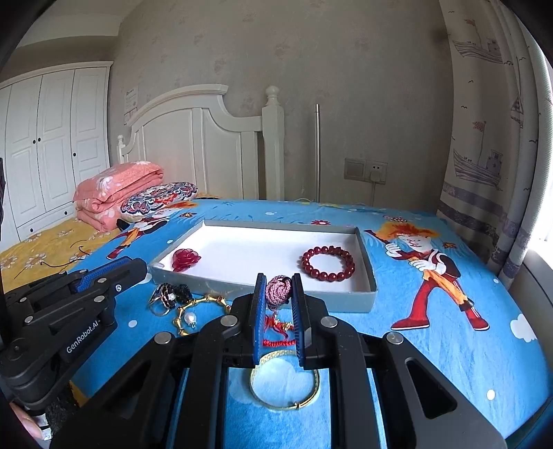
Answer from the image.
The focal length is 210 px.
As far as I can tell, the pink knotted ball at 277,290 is 110 mm from the camera.
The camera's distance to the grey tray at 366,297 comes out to 204 mm.
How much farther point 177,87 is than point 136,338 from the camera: 836 mm.
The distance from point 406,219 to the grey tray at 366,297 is 366 mm.
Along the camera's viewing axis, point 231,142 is 942 mm out.
